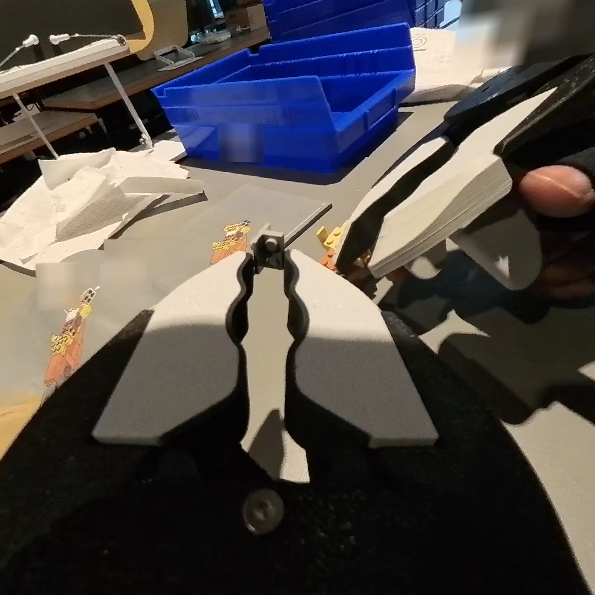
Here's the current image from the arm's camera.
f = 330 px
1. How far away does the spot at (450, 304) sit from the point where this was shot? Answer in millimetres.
Maybe 226 millimetres.
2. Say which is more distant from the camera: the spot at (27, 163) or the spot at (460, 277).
The spot at (27, 163) is more distant.
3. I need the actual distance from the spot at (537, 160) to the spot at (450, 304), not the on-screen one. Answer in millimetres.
approx 116 millimetres
